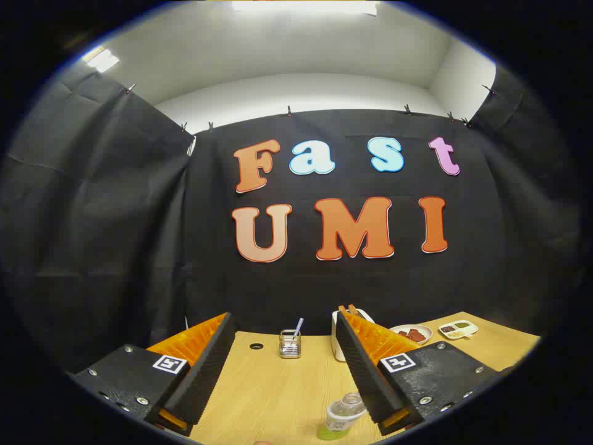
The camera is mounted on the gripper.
is the white plate at (412,334) more distant from the lens than point (290,245)
(Y/N)

N.

Give me the depth of point (228,200). Use a full sentence.

From the lens, point (228,200) is about 1032 millimeters away.

Estimate how far from the lens point (380,106) is. Use a full sentence.

Measured from the camera, point (380,106) is 1196 millimeters away.

Range to point (314,218)? Use a full sentence.

The depth of point (314,218) is 948 millimeters.

Between point (320,129) and point (167,260), which is nearer the lens? Use a full sentence.

Point (167,260) and point (320,129) differ in depth, and the closer of them is point (167,260).

Check whether the distance from the camera to point (420,334) exceeds 400 millimeters. (Y/N)

Y.

The white plate at (412,334) from point (380,106), distance? Use a full sentence.

Going straight from the white plate at (412,334) to point (380,106) covers 1641 millimeters.

